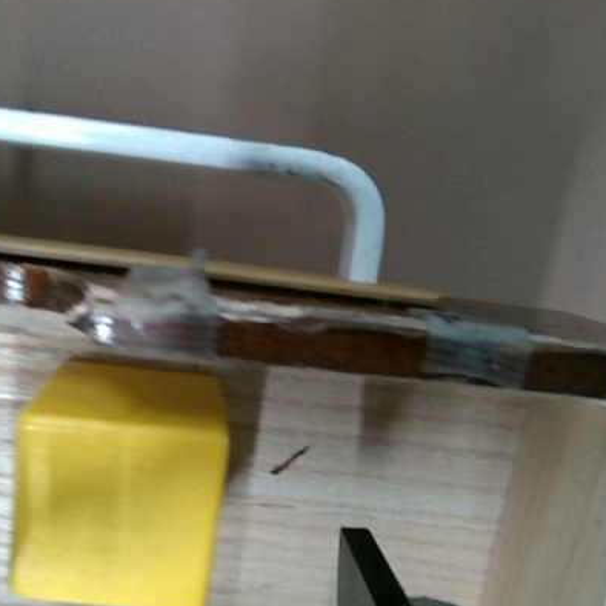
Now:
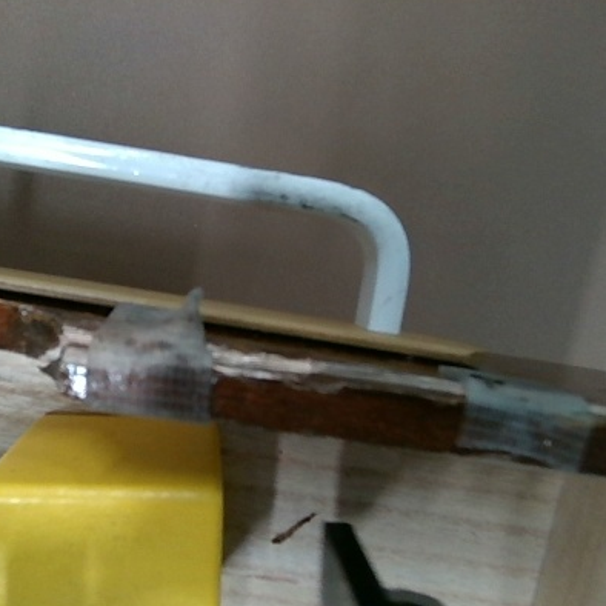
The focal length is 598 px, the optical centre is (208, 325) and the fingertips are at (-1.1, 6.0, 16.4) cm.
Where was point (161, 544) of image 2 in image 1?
[171, 472]
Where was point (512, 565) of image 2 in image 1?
[483, 485]
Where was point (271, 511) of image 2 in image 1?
[269, 446]
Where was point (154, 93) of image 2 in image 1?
[144, 65]
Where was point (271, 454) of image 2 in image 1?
[268, 396]
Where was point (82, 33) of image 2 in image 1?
[73, 8]
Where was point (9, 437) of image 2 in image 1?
[33, 390]
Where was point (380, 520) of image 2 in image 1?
[366, 451]
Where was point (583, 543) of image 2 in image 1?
[542, 461]
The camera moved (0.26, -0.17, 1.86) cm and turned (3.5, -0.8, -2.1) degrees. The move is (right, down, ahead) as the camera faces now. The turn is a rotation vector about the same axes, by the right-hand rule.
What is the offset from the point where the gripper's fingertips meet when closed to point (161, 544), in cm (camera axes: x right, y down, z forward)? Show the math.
In image 1: (171, 472)
Lens distortion: small
With the camera's turn undone = (171, 472) rotated by (-3.5, 0.8, 2.1) degrees = (173, 510)
Parallax in y = 510 - 544 = -34 px
Pixels from centre = 510 - 325 = 185 px
Depth = (focal length * move down - pixels from centre * move ahead) / parallax = (598 * (-0.17) - 185 * 1.86) / (-34) = (-101.66 - 344.1) / (-34) = -445.76 / (-34) = 13.1 cm
Right of the camera = (x - centre x) * depth / focal length = (161 - 208) * 13.1 / 598 = -1.0 cm
Down from the camera = (y - centre y) * depth / focal length = (544 - 325) * 13.1 / 598 = 4.8 cm
From the fingertips = (right, down, depth) - fingertips = (-1.0, 4.8, 13.1) - (-1.1, 6.0, 16.4) = (0.1, -1.2, -3.3) cm
Between the fingers? maybe
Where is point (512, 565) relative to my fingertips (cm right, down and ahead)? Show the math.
In image 1: (483, 485)
Lens distortion: small
With the camera's turn undone = (483, 485) rotated by (-3.5, 0.8, 2.1) degrees = (492, 537)
Parallax in y = 537 - 565 = -28 px
Pixels from centre = 537 - 325 = 212 px
Depth = (focal length * move down - pixels from centre * move ahead) / parallax = (598 * (-0.17) - 212 * 1.86) / (-28) = (-101.66 - 394.32) / (-28) = -495.98 / (-28) = 17.7 cm
Right of the camera = (x - centre x) * depth / focal length = (512 - 208) * 17.7 / 598 = 9.0 cm
Down from the camera = (y - centre y) * depth / focal length = (565 - 325) * 17.7 / 598 = 7.1 cm
From the fingertips = (right, down, depth) - fingertips = (9.0, 7.1, 17.7) - (-1.1, 6.0, 16.4) = (10.1, 1.1, 1.3) cm
Between the fingers? no
